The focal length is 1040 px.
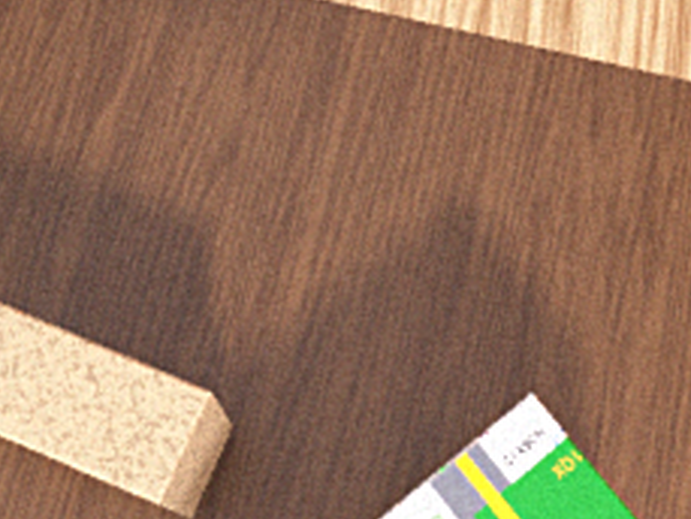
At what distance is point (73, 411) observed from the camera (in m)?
0.241

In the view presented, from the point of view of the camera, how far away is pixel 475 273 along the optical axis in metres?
0.312

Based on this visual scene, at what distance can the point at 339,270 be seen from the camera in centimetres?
31.2

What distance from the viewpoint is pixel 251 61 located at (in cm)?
33.2

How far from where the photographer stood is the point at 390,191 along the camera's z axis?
320mm

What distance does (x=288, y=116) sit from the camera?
0.327 m

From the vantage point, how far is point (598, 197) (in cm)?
32.0
